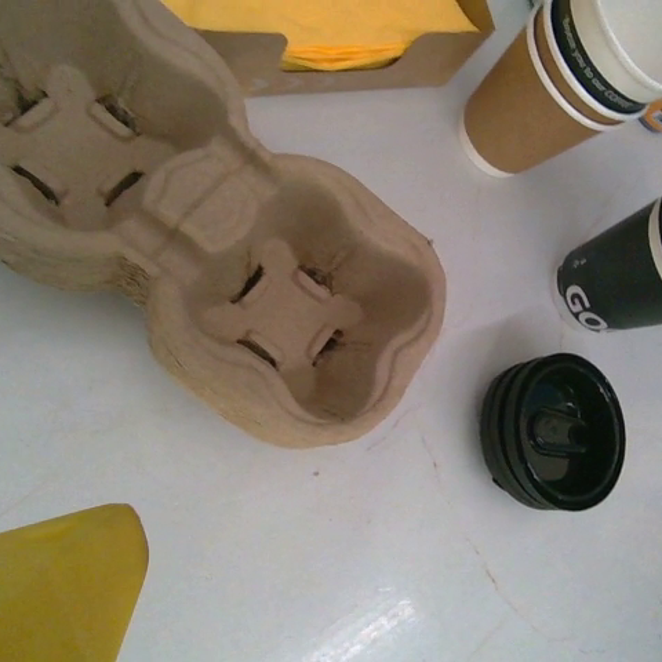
Q1. Which border of the frame, left or right, lies furthest from the tan paper cup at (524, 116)?
A1. Left

Q2. Suppose a check flags an error unless the tan paper cup sits right of the gripper from the camera's view. Would the check pass?
A2. Yes

